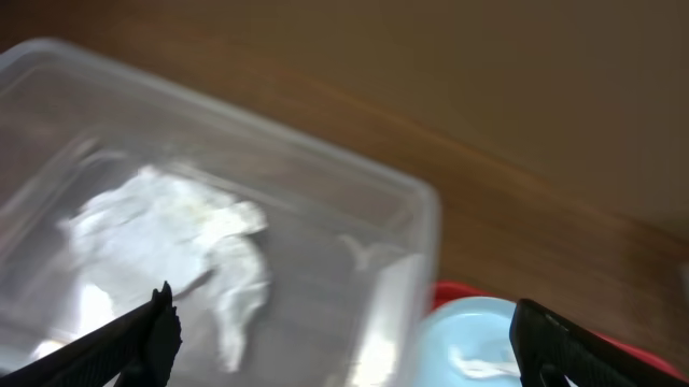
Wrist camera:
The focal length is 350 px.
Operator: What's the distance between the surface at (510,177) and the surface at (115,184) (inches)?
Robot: 16.6
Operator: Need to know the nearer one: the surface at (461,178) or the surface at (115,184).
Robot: surface at (115,184)
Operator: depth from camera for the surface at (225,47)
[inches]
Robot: 16.4
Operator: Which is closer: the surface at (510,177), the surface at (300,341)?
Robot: surface at (300,341)
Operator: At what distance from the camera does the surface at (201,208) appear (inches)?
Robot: 11.6
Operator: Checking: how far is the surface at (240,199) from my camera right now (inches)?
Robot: 12.8
